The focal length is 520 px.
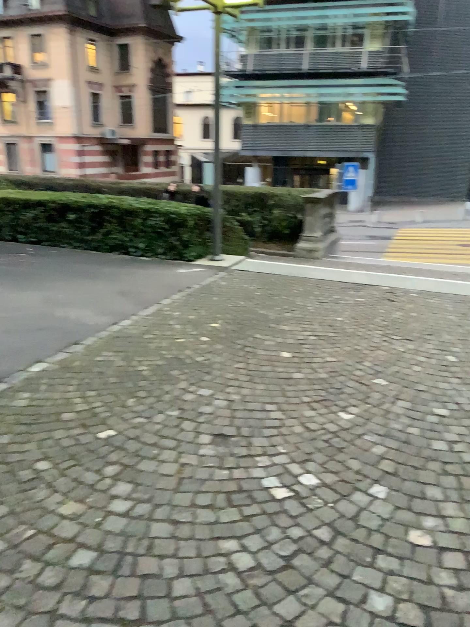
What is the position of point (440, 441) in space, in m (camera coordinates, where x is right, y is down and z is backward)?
(1.16, 0.75, -2.91)

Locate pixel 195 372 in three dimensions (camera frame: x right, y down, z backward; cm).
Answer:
(-27, 47, -371)

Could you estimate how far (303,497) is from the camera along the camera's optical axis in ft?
7.81

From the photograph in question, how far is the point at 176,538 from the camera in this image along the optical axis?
2098 mm

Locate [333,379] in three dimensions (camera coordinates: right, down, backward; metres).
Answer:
(0.70, 0.51, -3.66)

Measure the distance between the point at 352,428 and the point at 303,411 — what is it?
33 centimetres

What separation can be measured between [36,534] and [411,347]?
3.19 metres

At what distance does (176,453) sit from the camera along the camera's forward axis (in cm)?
270

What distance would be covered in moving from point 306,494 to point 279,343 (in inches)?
79.0

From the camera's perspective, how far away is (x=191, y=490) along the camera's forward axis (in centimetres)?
241

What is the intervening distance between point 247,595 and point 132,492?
761 millimetres

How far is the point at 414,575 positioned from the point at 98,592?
3.81ft

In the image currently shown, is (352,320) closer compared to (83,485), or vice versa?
(83,485)

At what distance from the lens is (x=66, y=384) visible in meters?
3.44

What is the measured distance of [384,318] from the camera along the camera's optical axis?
16.4ft

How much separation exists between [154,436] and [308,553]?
1.12 m

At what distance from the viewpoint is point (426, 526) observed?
2.21 metres

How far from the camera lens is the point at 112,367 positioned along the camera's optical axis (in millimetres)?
3734

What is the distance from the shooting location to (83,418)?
3.01 metres
